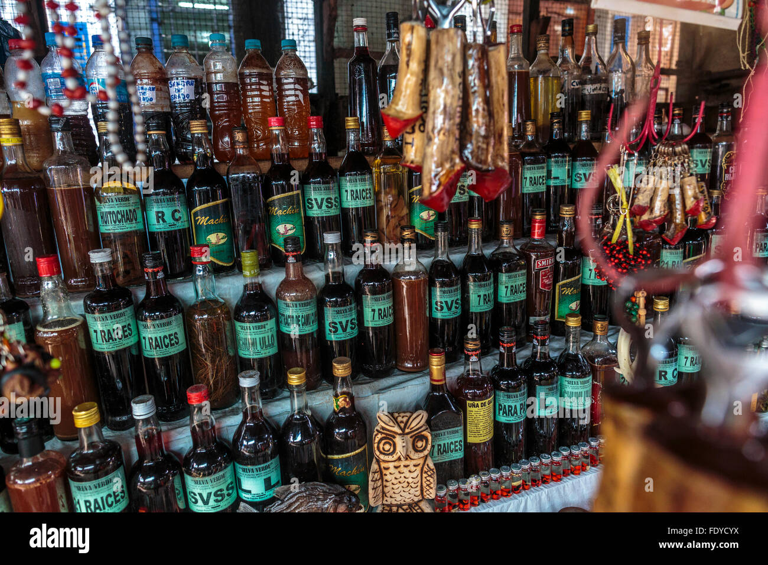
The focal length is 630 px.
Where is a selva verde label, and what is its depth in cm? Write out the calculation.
Location: (100, 493)
Edges: (72, 499), (127, 488)
Apparent span = √((127 - 72)² + (499 - 488)²) = 56 px
Actual span ≈ 7.9 cm
Depth = focal length · actual span / apparent span = 630 · 7.9 / 56 = 88.9 cm
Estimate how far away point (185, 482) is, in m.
0.983
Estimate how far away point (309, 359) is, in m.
1.110
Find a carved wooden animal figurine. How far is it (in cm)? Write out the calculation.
Location: (402, 463)
Edges: (402, 412), (402, 511)
Apparent span = 511 - 412 = 99 px
Actual span ≈ 16.4 cm
Depth = focal length · actual span / apparent span = 630 · 16.4 / 99 = 104.4 cm
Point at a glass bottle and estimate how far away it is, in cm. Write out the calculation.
Location: (64, 346)
Edges: (48, 255), (76, 437)
Apparent span = √((76 - 48)² + (437 - 255)²) = 184 px
Actual span ≈ 27.8 cm
Depth = focal length · actual span / apparent span = 630 · 27.8 / 184 = 95.2 cm
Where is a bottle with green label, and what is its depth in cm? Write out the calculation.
Location: (114, 342)
Edges: (103, 250), (124, 428)
Apparent span = √((124 - 103)² + (428 - 250)²) = 179 px
Actual span ≈ 27.9 cm
Depth = focal length · actual span / apparent span = 630 · 27.9 / 179 = 98.2 cm
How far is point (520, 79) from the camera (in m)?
1.382
